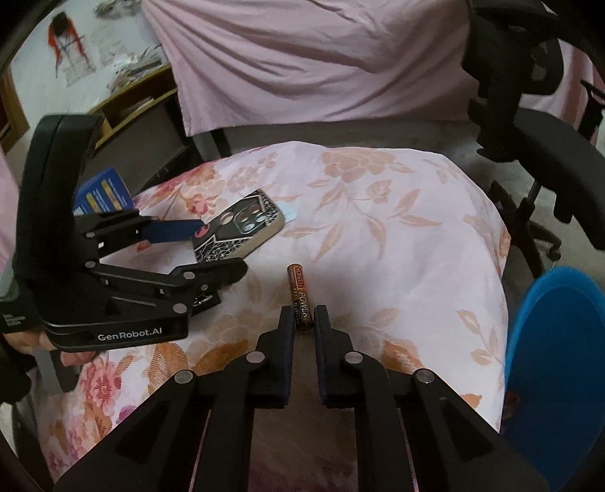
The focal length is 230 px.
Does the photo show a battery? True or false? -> true
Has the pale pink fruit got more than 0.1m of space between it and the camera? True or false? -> no pale pink fruit in view
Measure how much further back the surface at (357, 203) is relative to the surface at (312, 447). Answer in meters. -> 0.085
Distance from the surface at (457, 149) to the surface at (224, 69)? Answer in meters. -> 1.049
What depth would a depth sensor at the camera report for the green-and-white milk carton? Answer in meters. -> green-and-white milk carton not visible
